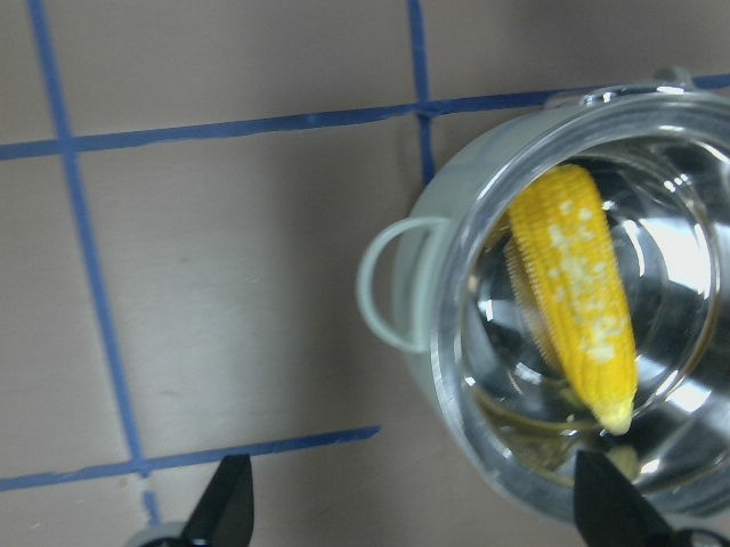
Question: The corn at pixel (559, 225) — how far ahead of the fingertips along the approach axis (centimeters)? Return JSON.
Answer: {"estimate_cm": 18.2}

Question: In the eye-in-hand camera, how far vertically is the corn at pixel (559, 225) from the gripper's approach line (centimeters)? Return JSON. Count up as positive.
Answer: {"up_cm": 7.1}

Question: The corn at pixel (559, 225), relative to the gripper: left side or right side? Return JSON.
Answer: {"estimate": "right"}

